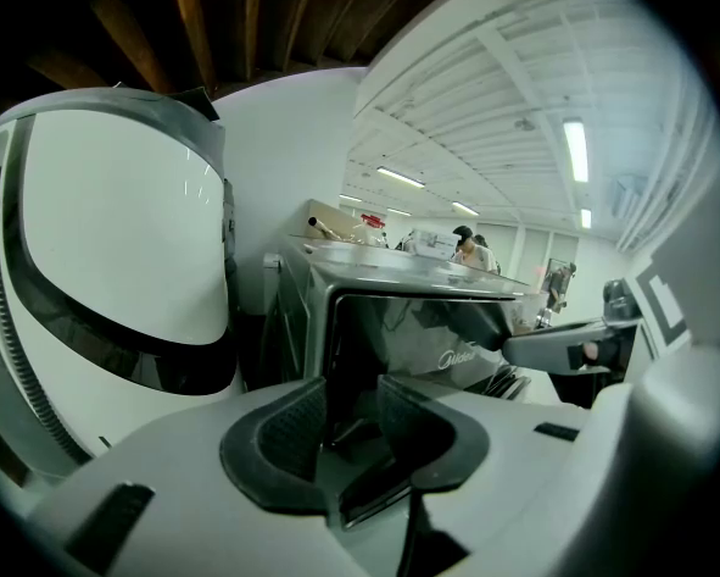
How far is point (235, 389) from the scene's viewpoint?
1.032 ft

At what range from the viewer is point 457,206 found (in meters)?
4.445

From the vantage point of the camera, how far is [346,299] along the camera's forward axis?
104 mm

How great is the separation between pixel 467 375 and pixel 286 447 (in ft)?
0.530

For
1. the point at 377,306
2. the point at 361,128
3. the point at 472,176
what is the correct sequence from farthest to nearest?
the point at 472,176 → the point at 361,128 → the point at 377,306

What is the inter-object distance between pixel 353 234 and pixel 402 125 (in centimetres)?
221.0

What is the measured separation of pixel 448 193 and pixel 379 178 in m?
1.749

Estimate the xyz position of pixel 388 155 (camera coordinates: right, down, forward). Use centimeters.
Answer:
(52.4, -242.1, 292.7)

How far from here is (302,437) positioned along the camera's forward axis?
7.9cm

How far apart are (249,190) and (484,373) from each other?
59.28 inches

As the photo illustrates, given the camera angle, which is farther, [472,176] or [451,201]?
[451,201]

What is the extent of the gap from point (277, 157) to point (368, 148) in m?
2.357

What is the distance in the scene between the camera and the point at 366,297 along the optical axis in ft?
0.350

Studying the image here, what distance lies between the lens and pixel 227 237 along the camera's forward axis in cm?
77.8

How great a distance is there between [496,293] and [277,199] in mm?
1462

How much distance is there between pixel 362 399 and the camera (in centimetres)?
11.6

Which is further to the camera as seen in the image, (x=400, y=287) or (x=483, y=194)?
(x=483, y=194)

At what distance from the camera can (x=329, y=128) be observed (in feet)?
4.011

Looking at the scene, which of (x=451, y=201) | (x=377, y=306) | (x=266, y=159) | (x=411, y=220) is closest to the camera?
(x=377, y=306)

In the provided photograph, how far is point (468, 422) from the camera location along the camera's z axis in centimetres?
5.7

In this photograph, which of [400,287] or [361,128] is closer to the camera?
[400,287]

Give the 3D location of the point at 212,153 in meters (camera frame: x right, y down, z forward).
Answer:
(-0.232, -0.218, 0.204)

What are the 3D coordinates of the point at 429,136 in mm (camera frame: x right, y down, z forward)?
(994, -2154, 2092)
